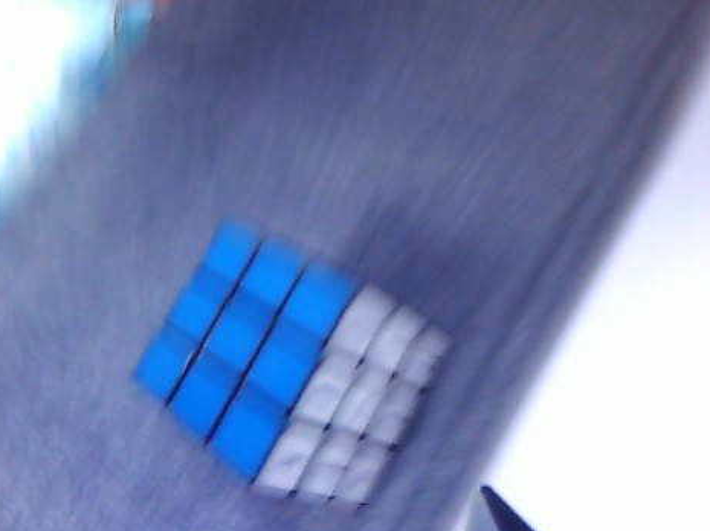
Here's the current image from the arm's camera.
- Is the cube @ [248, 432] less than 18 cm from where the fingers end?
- yes
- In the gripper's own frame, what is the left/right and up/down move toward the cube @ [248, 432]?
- right 0.3 cm, down 5.3 cm
